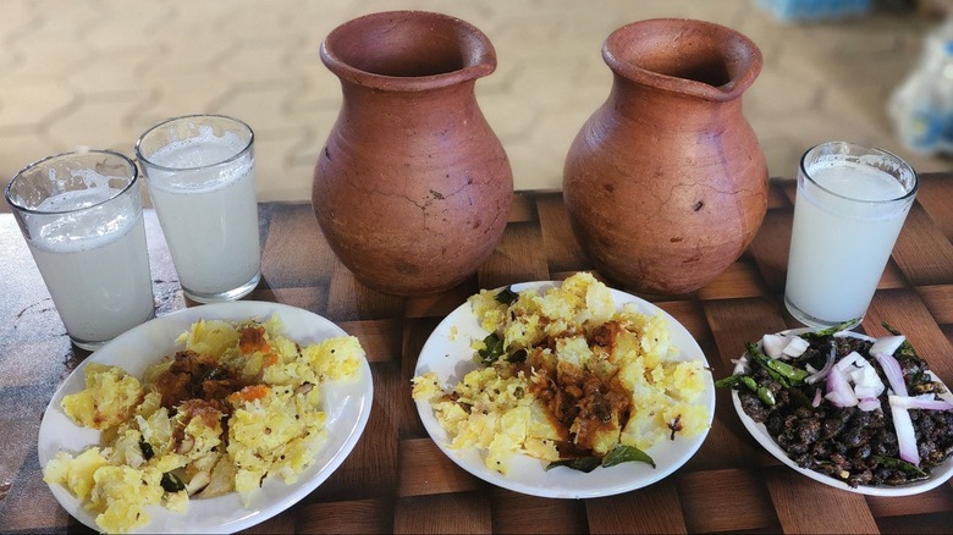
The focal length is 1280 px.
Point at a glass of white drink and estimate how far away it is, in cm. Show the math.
Location: (88, 241)
Opposite edges: (61, 155), (115, 336)
Size in pixels = √((115 - 61)² + (336 - 155)²) = 189 px
True size ≈ 11.6 cm
Distance = focal length × true size / size in pixels = 1280 × 11.6 / 189 = 78.6 cm
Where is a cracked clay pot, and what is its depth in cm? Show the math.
Location: (412, 153)
Opposite edges: (405, 11), (414, 294)
Size in pixels = √((414 - 405)² + (294 - 11)²) = 283 px
True size ≈ 17.5 cm
Distance = focal length × true size / size in pixels = 1280 × 17.5 / 283 = 79.2 cm
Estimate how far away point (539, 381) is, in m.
0.73
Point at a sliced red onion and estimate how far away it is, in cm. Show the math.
Location: (904, 434)
Opposite edges: (893, 396), (914, 464)
Size in pixels = √((914 - 893)² + (464 - 396)²) = 71 px
True size ≈ 3.9 cm
Distance = focal length × true size / size in pixels = 1280 × 3.9 / 71 = 70.3 cm
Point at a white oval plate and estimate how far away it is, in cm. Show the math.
Location: (532, 469)
Opposite edges: (414, 374), (695, 450)
Size in pixels = √((695 - 414)² + (450 - 374)²) = 291 px
True size ≈ 15.9 cm
Distance = focal length × true size / size in pixels = 1280 × 15.9 / 291 = 69.9 cm
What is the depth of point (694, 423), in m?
0.71
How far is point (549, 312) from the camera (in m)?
0.77
